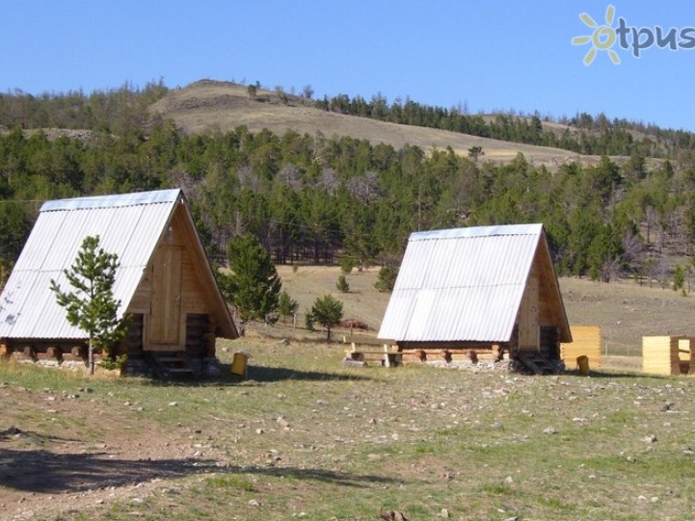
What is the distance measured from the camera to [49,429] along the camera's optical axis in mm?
17817

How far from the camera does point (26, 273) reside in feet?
101

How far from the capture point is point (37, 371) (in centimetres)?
2691

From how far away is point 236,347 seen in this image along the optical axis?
4354cm

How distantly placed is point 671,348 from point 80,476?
35.3 metres

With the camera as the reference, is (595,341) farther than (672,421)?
Yes

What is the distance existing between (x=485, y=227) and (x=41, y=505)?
98.8 ft

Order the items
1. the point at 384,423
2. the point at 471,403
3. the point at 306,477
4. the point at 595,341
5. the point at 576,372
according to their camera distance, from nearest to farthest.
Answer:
the point at 306,477
the point at 384,423
the point at 471,403
the point at 576,372
the point at 595,341

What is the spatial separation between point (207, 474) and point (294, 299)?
63.8 metres

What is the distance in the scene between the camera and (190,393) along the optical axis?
81.9 ft

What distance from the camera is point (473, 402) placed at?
87.8 feet

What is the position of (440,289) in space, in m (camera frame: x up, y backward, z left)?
(-1.01, -39.46, -3.23)

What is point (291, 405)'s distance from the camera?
78.0 ft

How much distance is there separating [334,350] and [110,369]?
67.5ft

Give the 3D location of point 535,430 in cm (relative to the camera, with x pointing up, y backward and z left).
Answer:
(-323, -2137, -356)

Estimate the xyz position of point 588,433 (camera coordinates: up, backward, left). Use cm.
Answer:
(-326, -2119, -453)

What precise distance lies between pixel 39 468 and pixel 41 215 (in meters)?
19.2

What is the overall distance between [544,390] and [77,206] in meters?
14.0

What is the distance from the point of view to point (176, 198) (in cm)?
2959

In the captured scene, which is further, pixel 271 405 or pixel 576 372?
pixel 576 372

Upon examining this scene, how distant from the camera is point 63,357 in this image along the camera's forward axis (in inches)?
1146

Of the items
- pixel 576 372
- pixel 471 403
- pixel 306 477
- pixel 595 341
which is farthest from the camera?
pixel 595 341
